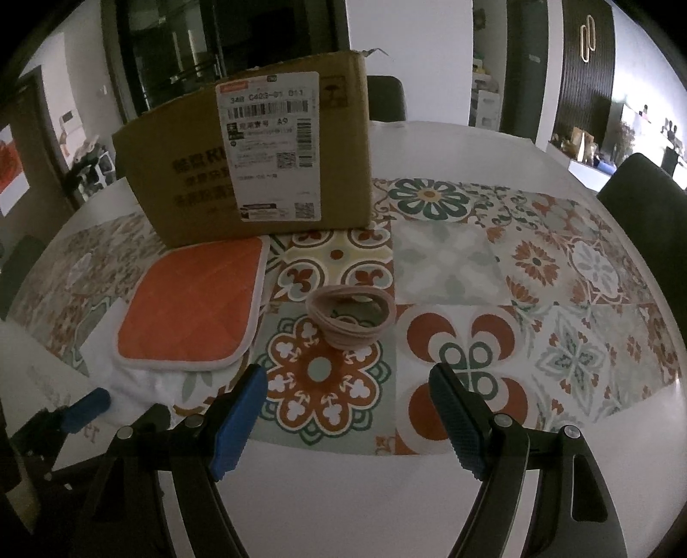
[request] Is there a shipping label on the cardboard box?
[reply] Yes, a white one.
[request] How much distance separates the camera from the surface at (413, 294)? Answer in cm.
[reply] I'd estimate 18.7 centimetres.
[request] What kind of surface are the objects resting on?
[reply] A white table with a patterned, tile-style covering.
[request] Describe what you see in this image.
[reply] A cardboard box, a quilted orange-red pad with a pale border and a coil of pinkish material sit on a table indoors. Dark gripper fingers reach in from the bottom of the view. Dark chairs, doorways and a cluttered counter can be seen in the background.
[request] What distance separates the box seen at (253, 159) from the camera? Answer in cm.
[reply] Estimated at 17.7 centimetres.
